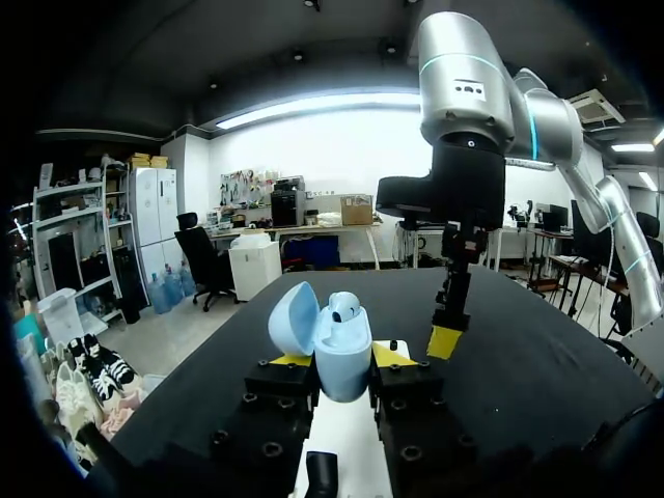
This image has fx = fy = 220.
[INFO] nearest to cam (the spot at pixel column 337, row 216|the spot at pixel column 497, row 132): The spot at pixel column 497, row 132.
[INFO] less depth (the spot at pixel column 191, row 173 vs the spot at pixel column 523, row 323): The spot at pixel column 523, row 323.
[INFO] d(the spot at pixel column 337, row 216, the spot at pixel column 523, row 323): 2.4 m.
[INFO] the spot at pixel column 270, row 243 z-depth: 2.2 m.
